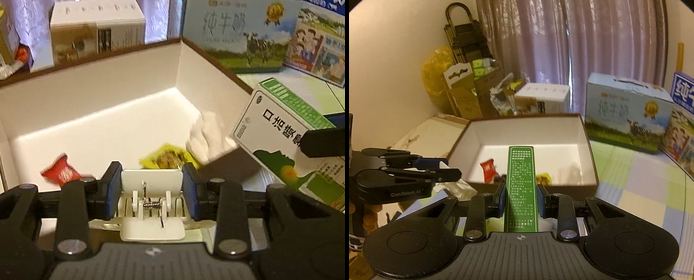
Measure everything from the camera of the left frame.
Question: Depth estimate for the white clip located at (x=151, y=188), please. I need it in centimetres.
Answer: 14.5 centimetres.

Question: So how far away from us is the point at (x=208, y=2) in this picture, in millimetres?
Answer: 465 millimetres.

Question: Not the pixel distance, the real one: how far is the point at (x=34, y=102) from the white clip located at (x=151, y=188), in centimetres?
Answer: 32.3 centimetres.

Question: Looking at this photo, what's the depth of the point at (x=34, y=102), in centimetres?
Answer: 38.3 centimetres.

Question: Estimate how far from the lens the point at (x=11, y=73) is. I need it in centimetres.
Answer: 88.8 centimetres.

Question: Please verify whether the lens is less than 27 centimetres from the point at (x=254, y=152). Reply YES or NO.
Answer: YES.

